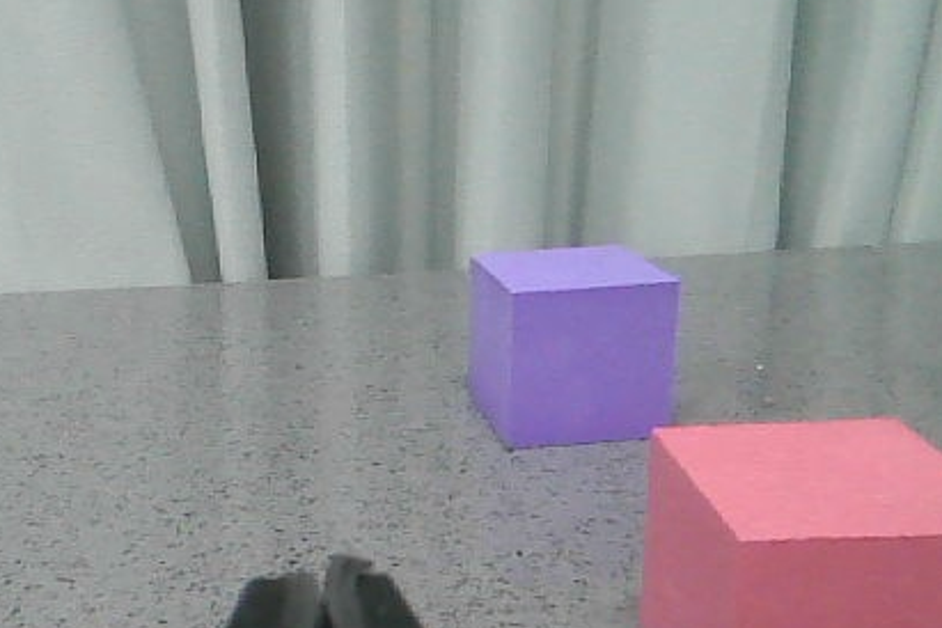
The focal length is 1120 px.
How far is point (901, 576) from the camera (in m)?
0.222
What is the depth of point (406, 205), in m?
0.683
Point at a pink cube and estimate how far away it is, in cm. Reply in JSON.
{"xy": [842, 594], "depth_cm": 22.3}
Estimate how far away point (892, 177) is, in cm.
67.8
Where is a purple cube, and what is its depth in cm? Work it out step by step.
Location: (571, 358)
Edges: (471, 346), (674, 346)
Size in pixels = 674 - 471 = 203 px
Actual size ~ 7.9 cm
Distance from the camera = focal length * actual size / size in pixels = 1120 * 7.9 / 203 = 43.6 cm
